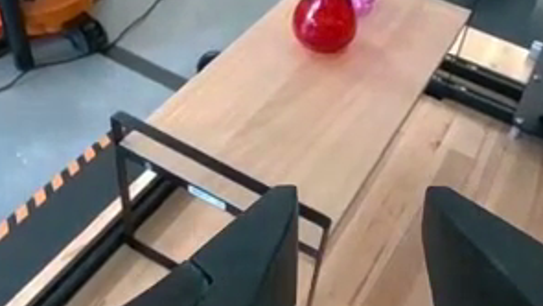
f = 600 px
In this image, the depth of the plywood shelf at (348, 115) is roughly 56.5 centimeters.
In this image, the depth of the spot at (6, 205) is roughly 168.3 centimeters.
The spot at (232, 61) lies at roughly 60.7 centimeters from the camera.
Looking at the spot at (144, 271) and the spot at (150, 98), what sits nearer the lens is the spot at (144, 271).
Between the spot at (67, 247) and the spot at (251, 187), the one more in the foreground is the spot at (251, 187).
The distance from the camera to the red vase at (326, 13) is 60.1 centimeters.
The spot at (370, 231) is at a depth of 65.8 centimeters.
